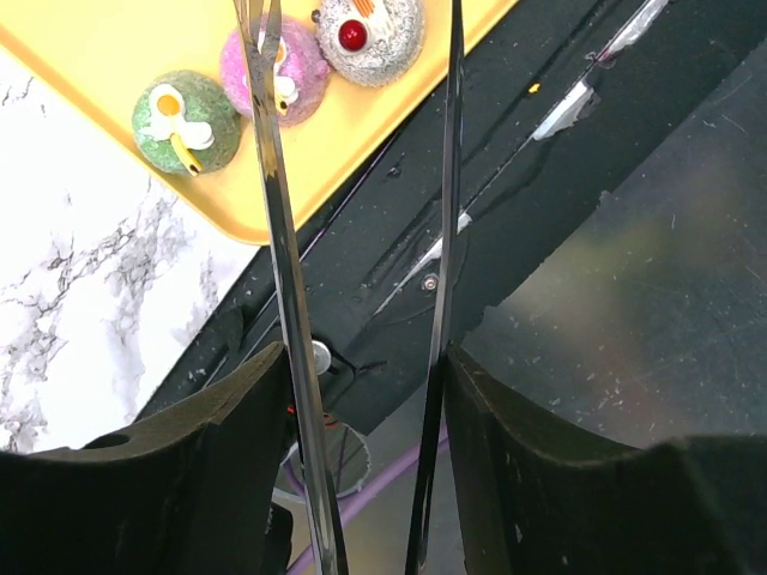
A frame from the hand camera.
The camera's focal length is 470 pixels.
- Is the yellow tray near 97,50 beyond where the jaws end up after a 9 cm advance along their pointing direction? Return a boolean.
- True
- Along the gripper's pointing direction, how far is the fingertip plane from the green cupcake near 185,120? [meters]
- Approx. 0.139 m
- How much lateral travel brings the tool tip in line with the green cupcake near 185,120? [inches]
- Left: 3.8 in
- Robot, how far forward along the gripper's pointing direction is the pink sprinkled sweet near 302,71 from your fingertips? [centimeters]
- Approx. 15.3 cm
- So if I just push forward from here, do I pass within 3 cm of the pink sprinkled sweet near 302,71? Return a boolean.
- False
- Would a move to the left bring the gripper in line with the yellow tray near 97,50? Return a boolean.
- True
